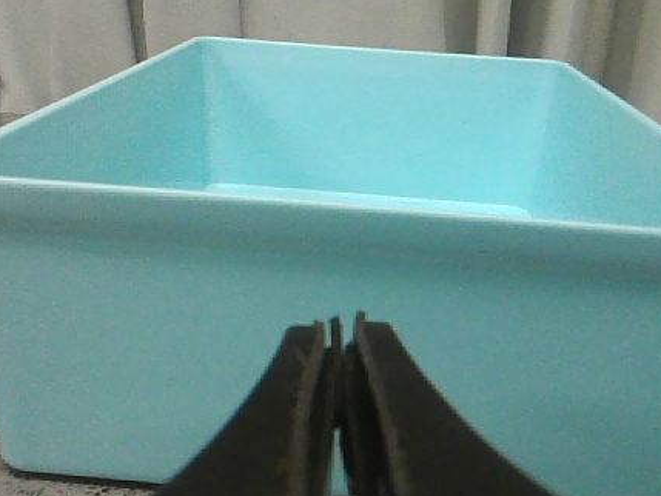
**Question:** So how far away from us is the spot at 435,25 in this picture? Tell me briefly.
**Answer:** The camera is 647 millimetres from the spot at 435,25.

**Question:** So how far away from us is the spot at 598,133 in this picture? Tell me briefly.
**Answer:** The camera is 374 millimetres from the spot at 598,133.

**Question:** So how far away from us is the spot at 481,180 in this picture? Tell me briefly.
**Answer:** The camera is 505 millimetres from the spot at 481,180.

